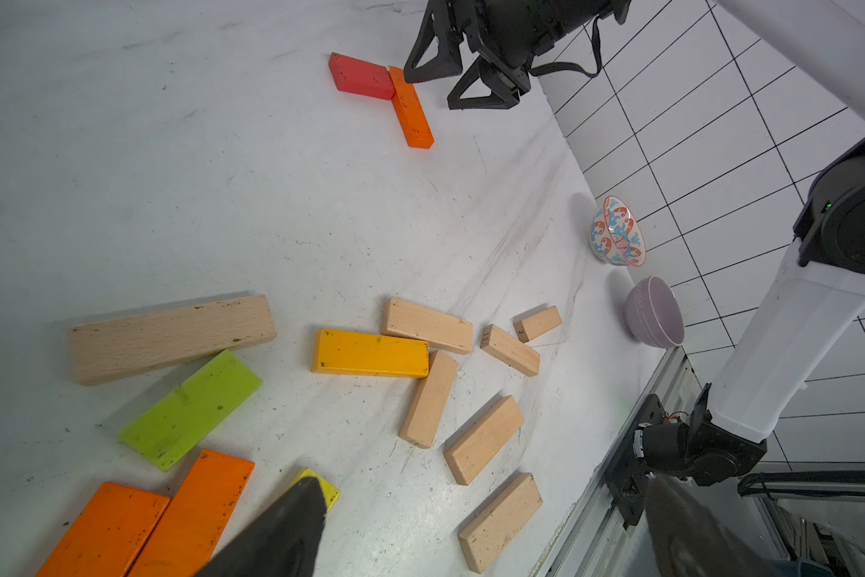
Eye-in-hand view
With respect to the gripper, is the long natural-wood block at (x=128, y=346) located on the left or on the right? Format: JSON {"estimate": "left"}
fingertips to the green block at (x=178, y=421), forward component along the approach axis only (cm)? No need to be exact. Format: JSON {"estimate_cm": 7}
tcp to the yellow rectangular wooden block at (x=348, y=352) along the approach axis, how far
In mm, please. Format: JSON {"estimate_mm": 148}
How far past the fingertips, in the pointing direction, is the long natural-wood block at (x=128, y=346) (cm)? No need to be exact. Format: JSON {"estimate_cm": 9}
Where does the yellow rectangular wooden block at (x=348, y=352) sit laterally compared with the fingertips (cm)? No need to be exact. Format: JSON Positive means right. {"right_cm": -10}
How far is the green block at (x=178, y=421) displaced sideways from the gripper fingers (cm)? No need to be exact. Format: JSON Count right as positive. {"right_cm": -16}
